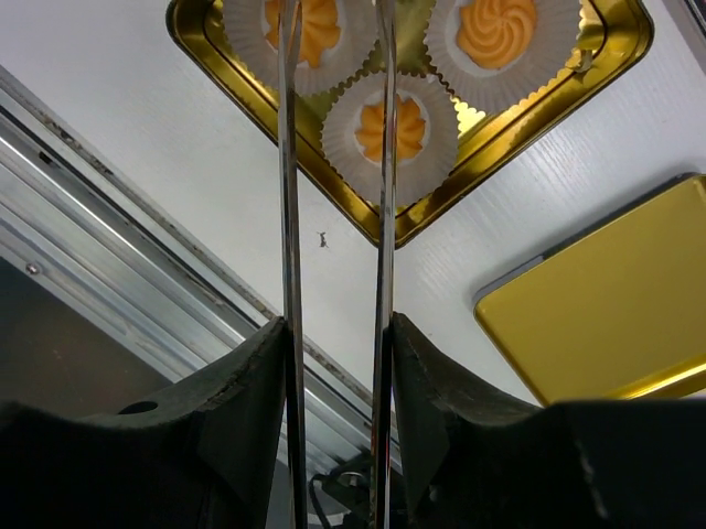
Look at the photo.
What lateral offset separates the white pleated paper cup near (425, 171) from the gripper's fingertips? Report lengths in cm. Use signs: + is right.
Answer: 4.8
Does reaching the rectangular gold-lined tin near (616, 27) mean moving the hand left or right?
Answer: right
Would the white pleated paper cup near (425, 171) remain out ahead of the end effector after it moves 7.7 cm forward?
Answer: yep
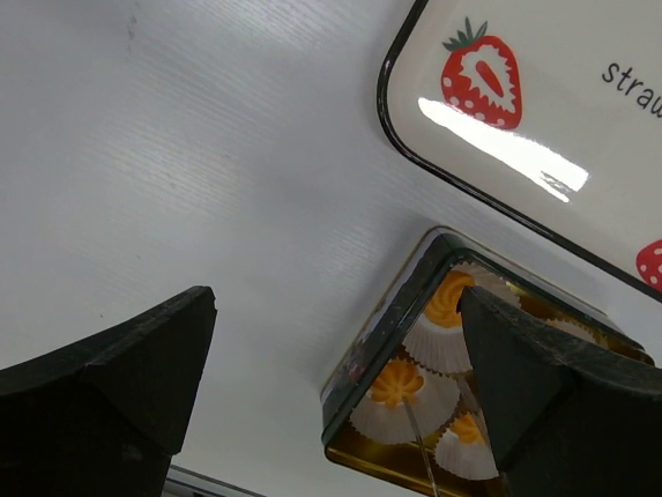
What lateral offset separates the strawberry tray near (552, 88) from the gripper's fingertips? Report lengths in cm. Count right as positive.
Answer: 12.7
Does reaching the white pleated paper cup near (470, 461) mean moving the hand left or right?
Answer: right
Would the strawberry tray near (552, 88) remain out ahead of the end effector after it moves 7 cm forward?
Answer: yep
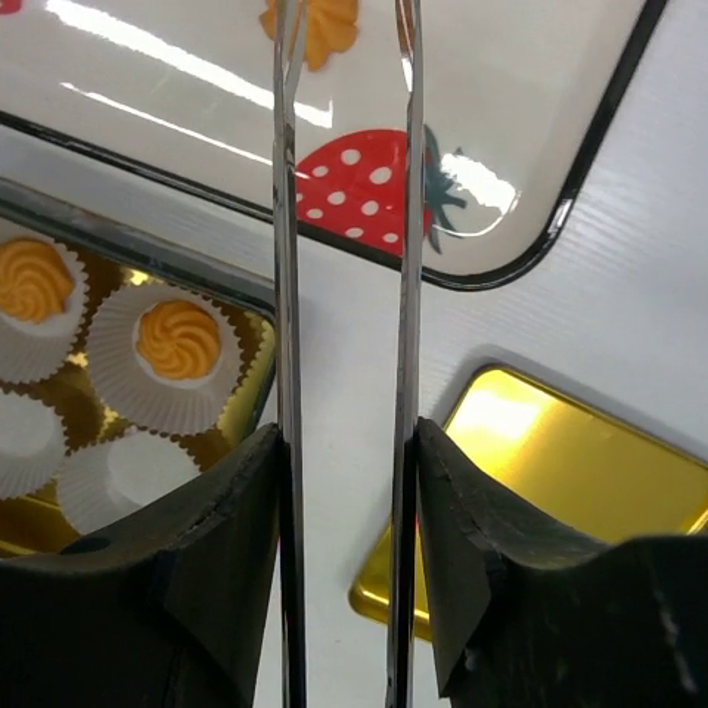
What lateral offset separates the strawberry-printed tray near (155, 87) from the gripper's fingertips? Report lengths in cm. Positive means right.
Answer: -9.1
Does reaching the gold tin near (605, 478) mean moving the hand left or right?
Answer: right
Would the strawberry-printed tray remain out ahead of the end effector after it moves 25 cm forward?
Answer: nope
